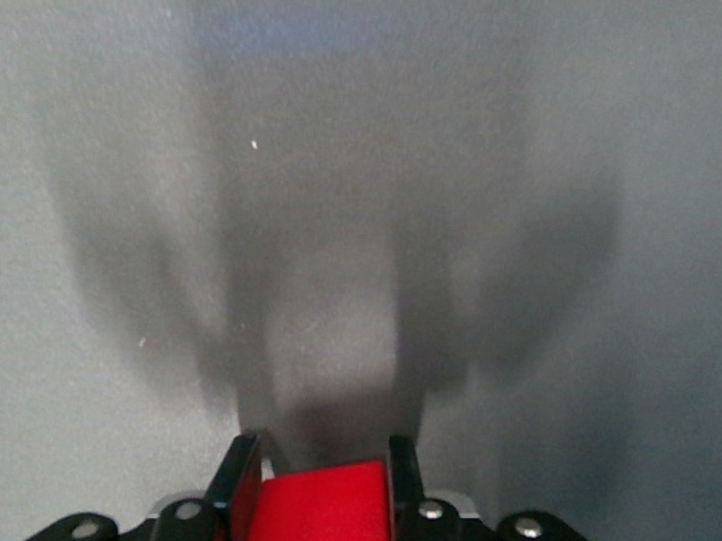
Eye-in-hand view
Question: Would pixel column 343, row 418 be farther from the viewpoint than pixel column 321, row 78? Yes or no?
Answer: Yes.

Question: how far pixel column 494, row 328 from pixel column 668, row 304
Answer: About 2.0 inches.

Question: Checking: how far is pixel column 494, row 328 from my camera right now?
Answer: About 6.1 inches.

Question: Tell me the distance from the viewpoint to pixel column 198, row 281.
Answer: About 5.5 inches.

